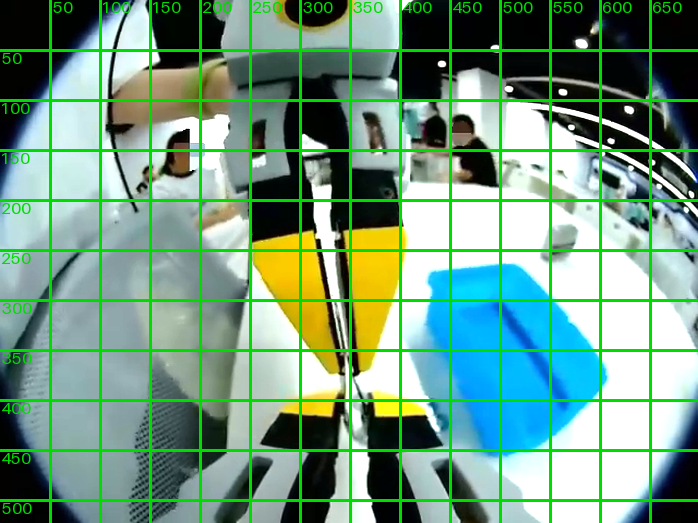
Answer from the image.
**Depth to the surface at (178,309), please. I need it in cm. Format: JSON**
{"result_cm": 18.9}

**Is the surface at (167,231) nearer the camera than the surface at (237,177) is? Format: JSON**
{"result": false}

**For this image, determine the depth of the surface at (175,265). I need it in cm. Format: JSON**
{"result_cm": 19.5}

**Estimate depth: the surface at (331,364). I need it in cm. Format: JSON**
{"result_cm": 6.9}

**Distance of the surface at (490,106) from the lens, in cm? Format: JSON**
{"result_cm": 229.4}

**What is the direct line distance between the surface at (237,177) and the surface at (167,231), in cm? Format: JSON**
{"result_cm": 20.5}

